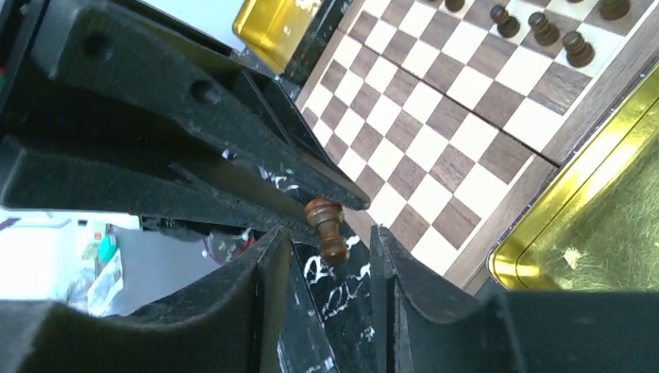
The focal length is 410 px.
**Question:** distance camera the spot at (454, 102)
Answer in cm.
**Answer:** 32.6 cm.

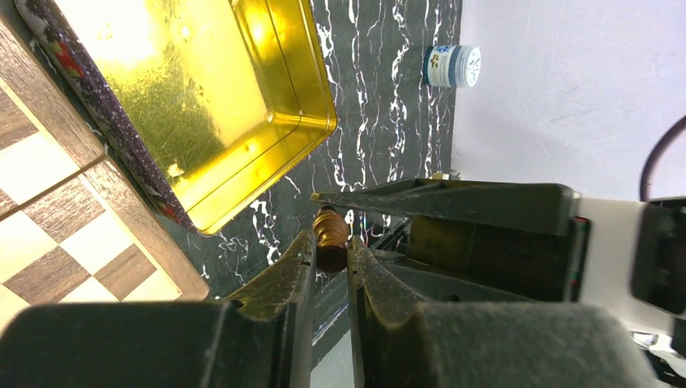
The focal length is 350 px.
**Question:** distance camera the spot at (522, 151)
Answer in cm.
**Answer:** 69.9 cm.

